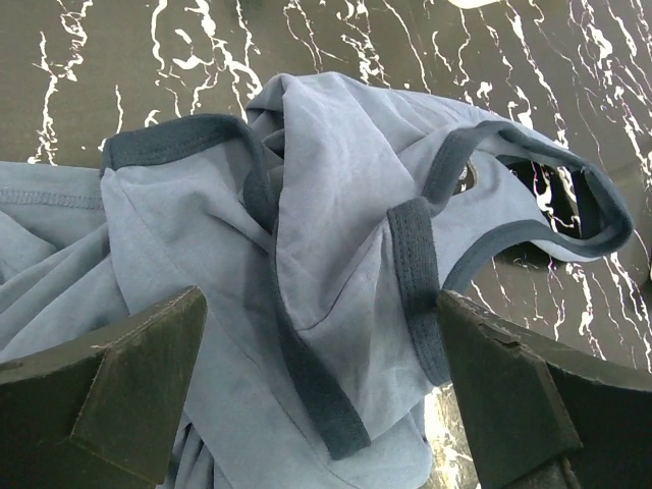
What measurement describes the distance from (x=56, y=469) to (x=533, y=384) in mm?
88

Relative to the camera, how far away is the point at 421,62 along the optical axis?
0.326 meters

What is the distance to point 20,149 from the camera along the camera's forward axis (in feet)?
0.672

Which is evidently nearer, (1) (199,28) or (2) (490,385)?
(2) (490,385)

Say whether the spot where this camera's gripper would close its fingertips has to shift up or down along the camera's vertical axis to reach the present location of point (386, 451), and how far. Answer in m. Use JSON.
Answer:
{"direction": "down", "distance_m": 0.062}

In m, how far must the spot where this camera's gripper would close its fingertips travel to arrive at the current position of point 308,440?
0.054

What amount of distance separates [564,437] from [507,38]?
1.351ft

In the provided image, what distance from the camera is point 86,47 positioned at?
23.2cm

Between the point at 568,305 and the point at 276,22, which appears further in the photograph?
the point at 568,305

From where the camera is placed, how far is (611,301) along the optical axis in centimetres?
32.8

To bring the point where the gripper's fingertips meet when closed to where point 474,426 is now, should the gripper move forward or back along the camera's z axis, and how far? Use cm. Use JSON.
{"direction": "back", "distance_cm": 4.7}

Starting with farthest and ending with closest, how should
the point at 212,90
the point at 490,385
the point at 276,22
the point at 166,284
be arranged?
the point at 276,22, the point at 212,90, the point at 166,284, the point at 490,385

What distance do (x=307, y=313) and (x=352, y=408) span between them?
0.036 metres

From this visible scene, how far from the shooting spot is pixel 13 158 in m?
0.203

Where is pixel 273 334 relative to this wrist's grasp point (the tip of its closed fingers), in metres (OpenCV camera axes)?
(-0.018, 0.013, 0.001)

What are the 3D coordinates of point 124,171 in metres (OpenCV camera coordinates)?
(-0.080, -0.030, 0.155)

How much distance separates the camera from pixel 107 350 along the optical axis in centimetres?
8.2

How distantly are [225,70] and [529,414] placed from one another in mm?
260

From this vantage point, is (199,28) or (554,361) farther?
(199,28)

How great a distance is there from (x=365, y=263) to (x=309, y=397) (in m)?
0.051

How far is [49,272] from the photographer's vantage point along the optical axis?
0.169 meters

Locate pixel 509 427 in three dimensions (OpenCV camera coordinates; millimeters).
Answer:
(38, 37, 82)

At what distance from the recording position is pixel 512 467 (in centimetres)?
8.0

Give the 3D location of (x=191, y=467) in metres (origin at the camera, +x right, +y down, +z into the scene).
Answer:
(-0.053, 0.085, 0.153)

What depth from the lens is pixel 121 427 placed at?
0.280 ft

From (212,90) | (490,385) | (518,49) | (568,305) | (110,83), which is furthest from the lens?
(518,49)
